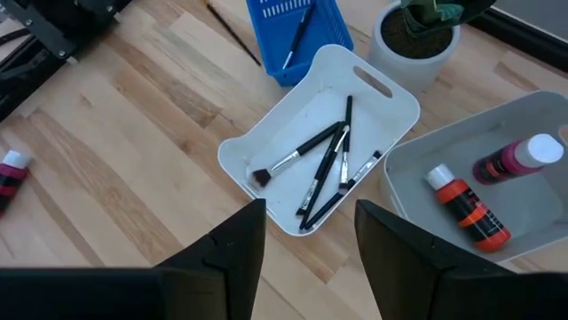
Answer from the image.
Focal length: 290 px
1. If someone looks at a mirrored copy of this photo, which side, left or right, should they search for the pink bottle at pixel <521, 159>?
left
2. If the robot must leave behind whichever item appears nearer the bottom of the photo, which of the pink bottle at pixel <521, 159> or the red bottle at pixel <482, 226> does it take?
the pink bottle
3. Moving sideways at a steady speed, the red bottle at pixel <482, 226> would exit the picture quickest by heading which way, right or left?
right
